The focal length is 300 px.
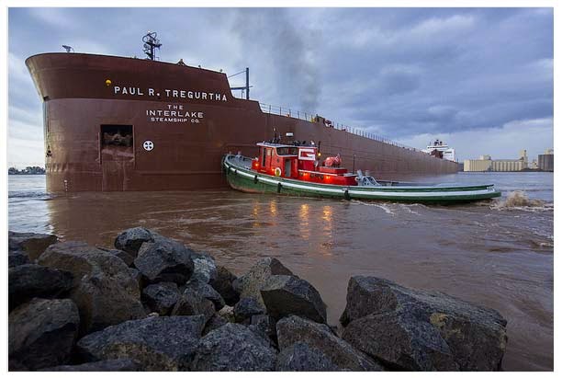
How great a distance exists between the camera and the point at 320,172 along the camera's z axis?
49.8 feet

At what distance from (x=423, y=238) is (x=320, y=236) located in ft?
7.23

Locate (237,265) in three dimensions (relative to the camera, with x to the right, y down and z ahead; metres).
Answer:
(-0.67, 1.18, 4.64)

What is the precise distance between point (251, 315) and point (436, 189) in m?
12.2

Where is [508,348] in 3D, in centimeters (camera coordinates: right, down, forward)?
(189, 132, 251)

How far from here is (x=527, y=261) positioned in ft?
15.9

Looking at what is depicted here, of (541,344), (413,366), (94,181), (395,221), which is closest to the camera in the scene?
(413,366)

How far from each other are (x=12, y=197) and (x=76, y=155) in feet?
18.8

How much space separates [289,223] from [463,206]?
871cm

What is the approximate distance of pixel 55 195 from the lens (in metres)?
13.8

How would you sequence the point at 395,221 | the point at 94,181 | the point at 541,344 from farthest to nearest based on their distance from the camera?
1. the point at 94,181
2. the point at 395,221
3. the point at 541,344

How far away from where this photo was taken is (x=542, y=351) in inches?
97.3

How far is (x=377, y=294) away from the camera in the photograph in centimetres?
271

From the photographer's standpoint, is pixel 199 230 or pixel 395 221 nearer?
pixel 199 230

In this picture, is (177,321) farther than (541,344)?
No

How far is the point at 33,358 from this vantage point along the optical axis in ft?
5.82

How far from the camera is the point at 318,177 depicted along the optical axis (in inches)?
599

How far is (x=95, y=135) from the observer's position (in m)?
13.8

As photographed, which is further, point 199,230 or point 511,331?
point 199,230

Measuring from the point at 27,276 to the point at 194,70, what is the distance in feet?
46.1

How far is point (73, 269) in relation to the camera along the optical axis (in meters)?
2.52

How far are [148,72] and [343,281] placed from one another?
13630mm

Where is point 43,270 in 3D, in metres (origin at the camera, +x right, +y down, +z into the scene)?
(-1.72, 0.59, 2.19)
